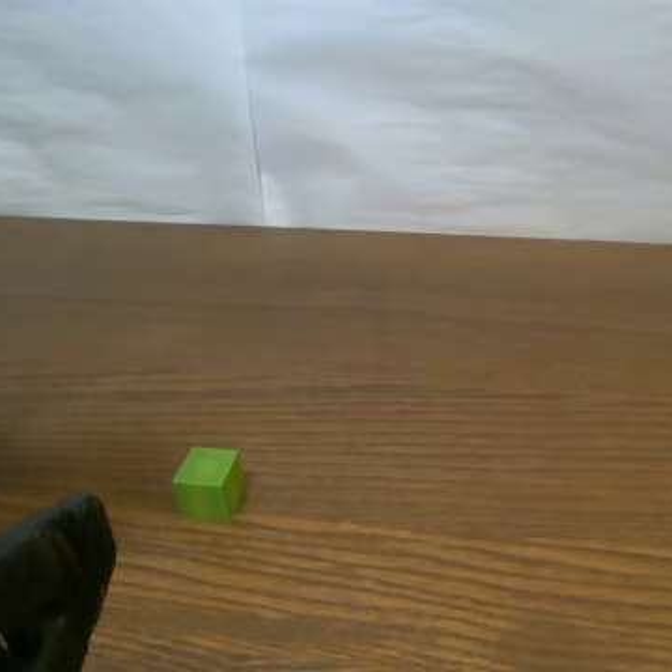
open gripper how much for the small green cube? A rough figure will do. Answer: about 3 centimetres
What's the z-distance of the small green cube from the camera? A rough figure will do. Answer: about 31 centimetres
